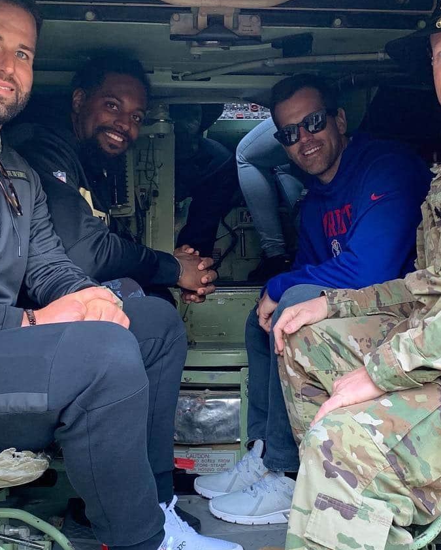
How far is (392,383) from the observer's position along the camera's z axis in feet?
6.12

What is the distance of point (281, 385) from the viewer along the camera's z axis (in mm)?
2811

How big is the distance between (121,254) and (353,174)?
1.04 m

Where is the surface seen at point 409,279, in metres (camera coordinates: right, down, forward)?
(0.61, 0.02, 2.43)

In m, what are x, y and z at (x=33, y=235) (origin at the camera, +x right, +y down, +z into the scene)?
(-0.65, -0.14, 2.66)

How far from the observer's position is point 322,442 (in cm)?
175

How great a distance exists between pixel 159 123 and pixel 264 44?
851mm

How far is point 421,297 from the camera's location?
7.54 feet

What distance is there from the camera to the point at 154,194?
403cm

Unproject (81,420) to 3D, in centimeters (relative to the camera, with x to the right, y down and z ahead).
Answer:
(-34, 36, 185)

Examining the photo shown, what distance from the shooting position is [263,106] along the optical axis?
4058 mm

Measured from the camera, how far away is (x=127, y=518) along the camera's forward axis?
6.30 ft

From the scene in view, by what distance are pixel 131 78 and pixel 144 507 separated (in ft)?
7.29

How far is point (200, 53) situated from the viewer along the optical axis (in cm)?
342

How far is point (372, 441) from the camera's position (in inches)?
68.5

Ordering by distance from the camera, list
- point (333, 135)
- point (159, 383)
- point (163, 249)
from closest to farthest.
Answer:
point (159, 383) → point (333, 135) → point (163, 249)

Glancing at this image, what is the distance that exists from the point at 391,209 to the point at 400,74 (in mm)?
963

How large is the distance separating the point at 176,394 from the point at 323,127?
142cm

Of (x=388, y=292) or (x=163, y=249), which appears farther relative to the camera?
(x=163, y=249)

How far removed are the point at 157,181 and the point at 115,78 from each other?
654mm

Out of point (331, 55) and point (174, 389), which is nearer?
point (174, 389)

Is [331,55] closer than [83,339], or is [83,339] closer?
[83,339]

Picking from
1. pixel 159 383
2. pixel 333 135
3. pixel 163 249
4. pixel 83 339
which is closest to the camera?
pixel 83 339
